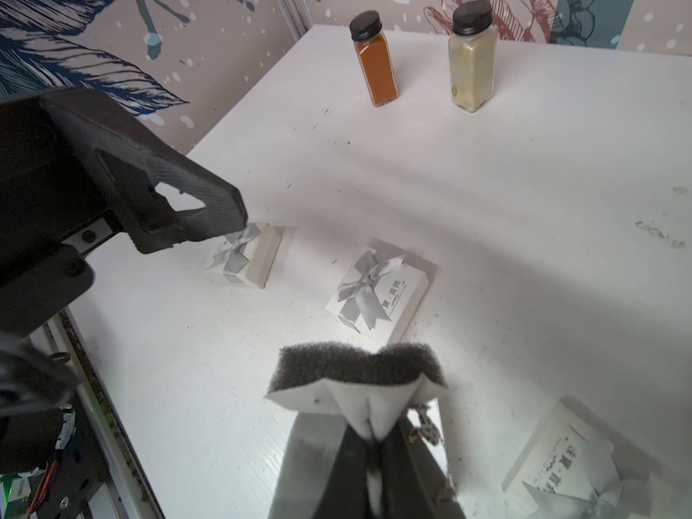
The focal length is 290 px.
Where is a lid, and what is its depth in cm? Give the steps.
Pixel: (472, 17)
Opposite edges: (453, 17), (492, 17)
Span in pixels = 492 - 453 = 39 px
Actual span ~ 4.2 cm
Depth = focal length * actual span / span in pixels = 290 * 4.2 / 39 = 31.2 cm
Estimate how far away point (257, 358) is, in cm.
32.9
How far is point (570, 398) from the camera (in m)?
0.232
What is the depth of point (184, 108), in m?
0.599
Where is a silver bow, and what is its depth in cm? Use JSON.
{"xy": [356, 293], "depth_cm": 27.7}
